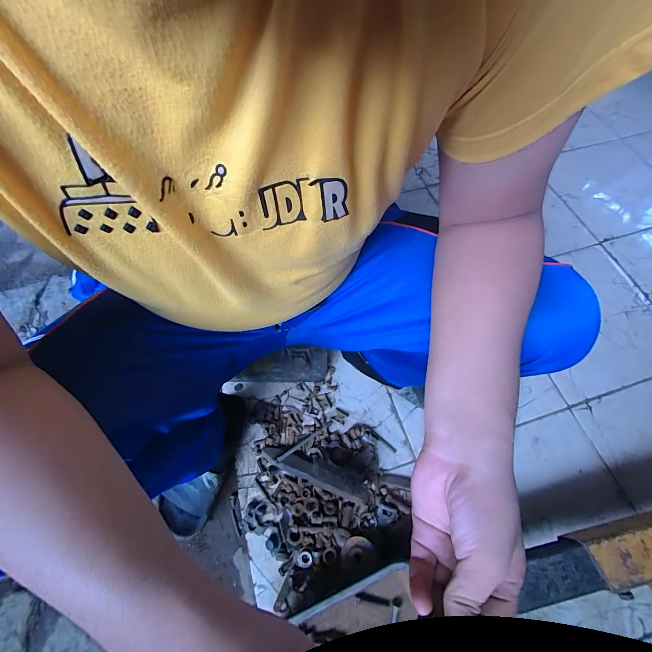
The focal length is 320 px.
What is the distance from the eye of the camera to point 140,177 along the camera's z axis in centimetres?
17.4

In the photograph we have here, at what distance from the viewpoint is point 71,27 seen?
0.126m

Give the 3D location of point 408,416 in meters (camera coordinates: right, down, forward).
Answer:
(0.199, 0.217, 0.763)

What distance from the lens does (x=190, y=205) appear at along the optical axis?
0.688ft

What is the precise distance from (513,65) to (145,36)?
17.6cm

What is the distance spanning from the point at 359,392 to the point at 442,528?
0.533 meters

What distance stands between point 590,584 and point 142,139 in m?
0.774

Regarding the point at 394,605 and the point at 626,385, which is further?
the point at 626,385

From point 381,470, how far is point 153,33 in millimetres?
753

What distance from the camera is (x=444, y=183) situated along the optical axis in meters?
0.305

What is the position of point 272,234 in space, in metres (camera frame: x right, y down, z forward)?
(-0.041, -0.070, 0.244)

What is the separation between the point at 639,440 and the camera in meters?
0.716

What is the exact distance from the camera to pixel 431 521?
10.37 inches

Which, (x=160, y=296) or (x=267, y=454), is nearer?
(x=160, y=296)

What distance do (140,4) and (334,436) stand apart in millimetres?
727

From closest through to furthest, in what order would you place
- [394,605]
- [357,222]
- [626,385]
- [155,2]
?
[155,2], [357,222], [394,605], [626,385]

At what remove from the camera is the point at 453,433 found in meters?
0.252

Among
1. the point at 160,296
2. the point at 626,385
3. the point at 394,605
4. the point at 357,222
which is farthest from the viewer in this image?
the point at 626,385

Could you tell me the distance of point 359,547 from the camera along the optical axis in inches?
24.13

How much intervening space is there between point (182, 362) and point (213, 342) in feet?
0.153

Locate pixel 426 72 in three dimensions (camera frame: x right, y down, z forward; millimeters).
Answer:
(49, -123, 155)

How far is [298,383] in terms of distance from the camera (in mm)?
800

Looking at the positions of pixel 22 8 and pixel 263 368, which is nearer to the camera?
pixel 22 8
